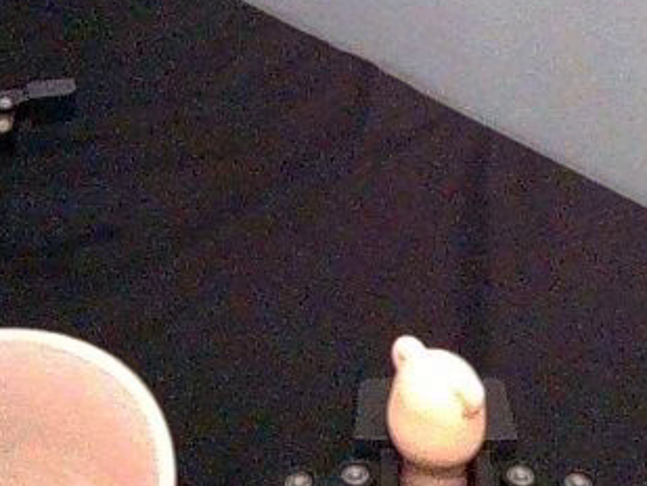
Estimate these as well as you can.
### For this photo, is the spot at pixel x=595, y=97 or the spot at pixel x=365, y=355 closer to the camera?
It's the spot at pixel x=365, y=355.

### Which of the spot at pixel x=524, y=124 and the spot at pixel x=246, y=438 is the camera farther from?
I think the spot at pixel x=524, y=124.

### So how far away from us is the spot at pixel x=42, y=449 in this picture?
Roughly 12.1 in.

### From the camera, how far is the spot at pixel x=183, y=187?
Roughly 18.2 in from the viewpoint.

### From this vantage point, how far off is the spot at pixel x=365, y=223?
About 17.1 in.

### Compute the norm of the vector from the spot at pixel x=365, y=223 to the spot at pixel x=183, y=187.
I get 4.1 in.

